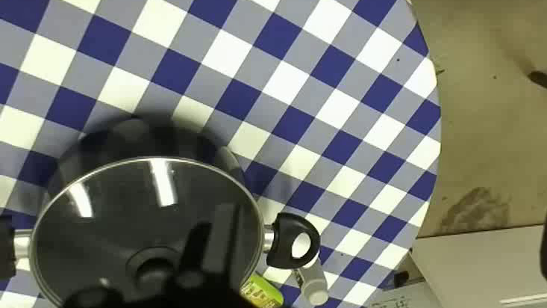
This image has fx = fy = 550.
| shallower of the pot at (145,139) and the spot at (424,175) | The pot at (145,139) |
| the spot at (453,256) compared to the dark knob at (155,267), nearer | The dark knob at (155,267) |
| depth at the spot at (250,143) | 26.6 in |
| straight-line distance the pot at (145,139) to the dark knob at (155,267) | 5.2 in |
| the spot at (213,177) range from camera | 21.9 in |
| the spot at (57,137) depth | 24.1 in |
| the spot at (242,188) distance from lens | 22.5 in |
